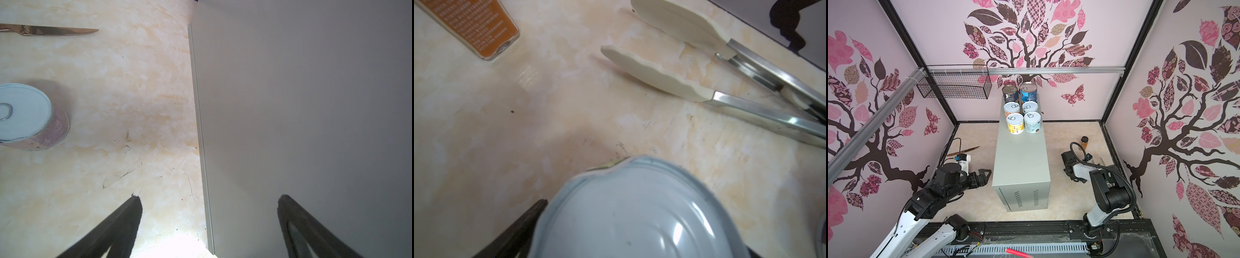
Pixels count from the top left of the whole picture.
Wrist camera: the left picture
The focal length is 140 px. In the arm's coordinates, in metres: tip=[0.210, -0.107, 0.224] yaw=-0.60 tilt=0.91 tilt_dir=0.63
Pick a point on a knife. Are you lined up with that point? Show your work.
Knife: at (48, 31)
Going straight down, the gripper lands at: (162, 191)
Gap right in the image ≈ -0.243 m
Gap up in the image ≈ 0.270 m
Image right, in the arm's axes = (cos(yaw), sin(yaw)) = (cos(-0.60), sin(-0.60)) = (0.825, -0.565)
Image up, in the arm's axes = (-sin(yaw), cos(yaw)) = (0.565, 0.825)
Move = gap right × image right + gap up × image up = -0.243 × (0.825, -0.565) + 0.270 × (0.565, 0.825) = (-0.048, 0.360) m
Target = tip + move = (0.210, -0.107) + (-0.048, 0.360) = (0.162, 0.253) m
Length of the move = √((-0.048)² + 0.360²) = 0.363 m
Lined up (within 0.02 m)? 0.363 ≥ 0.02, so no
